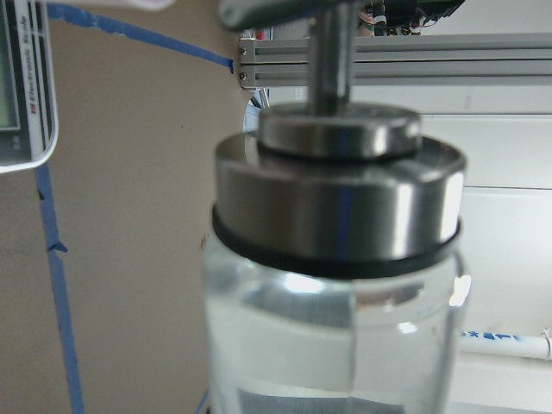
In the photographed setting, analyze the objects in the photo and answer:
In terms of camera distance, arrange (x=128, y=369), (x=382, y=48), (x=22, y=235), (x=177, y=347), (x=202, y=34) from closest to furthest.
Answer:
(x=22, y=235) < (x=128, y=369) < (x=177, y=347) < (x=202, y=34) < (x=382, y=48)

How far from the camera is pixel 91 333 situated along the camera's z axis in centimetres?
26.3

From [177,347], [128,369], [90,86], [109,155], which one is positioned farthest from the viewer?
[177,347]

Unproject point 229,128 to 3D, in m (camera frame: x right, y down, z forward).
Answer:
(-0.064, -0.105, 0.538)

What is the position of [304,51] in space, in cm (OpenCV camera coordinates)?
(3.6, -20.4, 52.7)

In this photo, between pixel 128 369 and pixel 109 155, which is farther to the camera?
pixel 128 369

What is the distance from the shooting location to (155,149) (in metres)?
0.34

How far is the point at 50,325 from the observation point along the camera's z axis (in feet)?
0.74

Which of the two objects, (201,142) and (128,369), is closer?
(128,369)

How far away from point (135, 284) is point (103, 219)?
6.9 centimetres

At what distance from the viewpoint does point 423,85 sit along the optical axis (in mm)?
509

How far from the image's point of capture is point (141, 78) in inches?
12.22

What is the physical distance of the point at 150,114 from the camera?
326 millimetres

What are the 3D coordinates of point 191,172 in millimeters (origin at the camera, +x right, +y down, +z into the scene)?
(-89, -35, 414)

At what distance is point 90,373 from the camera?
262 millimetres

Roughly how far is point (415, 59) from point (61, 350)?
48.6 cm

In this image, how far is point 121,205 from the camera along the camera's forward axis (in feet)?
0.95

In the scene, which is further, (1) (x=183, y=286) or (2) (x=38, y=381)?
(1) (x=183, y=286)

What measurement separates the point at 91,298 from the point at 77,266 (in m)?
0.03

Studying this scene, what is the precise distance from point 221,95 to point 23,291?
1.140 ft

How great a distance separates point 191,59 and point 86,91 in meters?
0.18

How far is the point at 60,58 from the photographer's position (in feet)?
0.74

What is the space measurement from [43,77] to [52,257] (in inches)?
3.88
